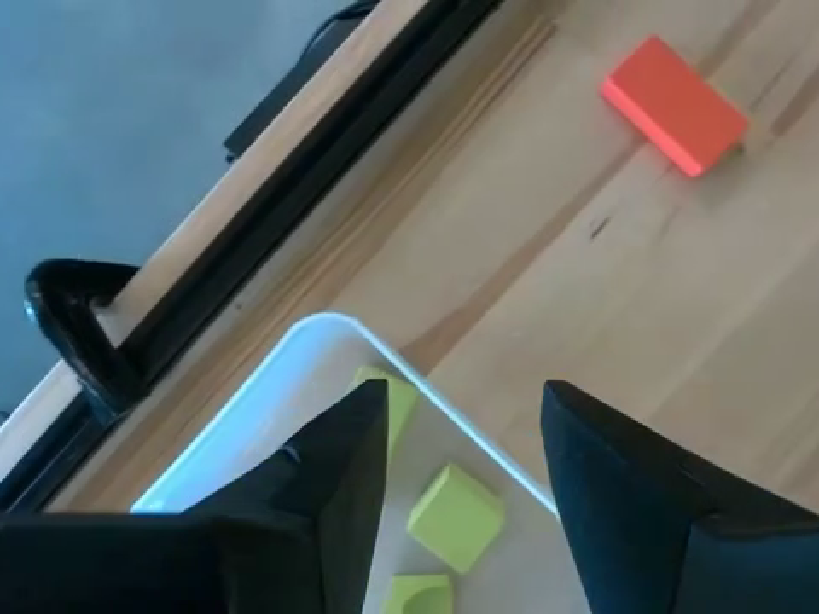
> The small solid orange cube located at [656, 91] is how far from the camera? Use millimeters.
244
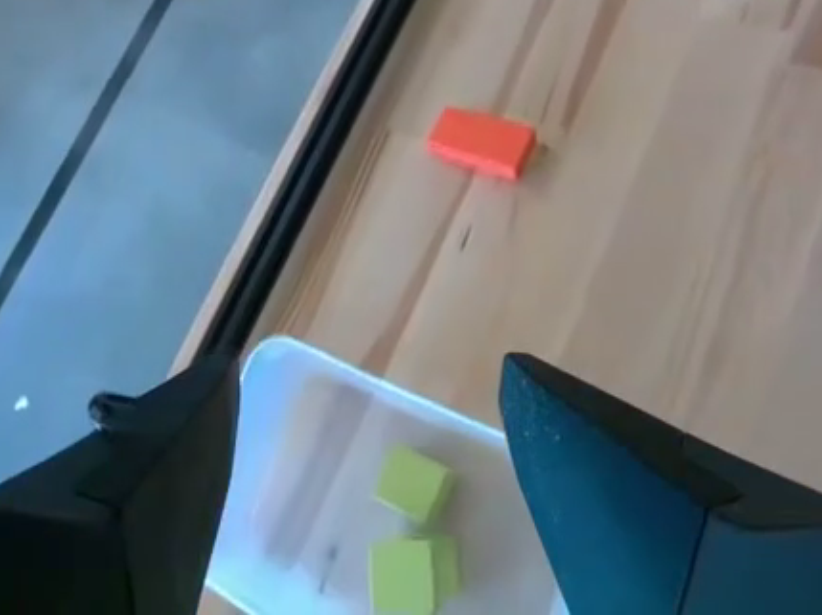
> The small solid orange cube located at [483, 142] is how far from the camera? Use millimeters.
381
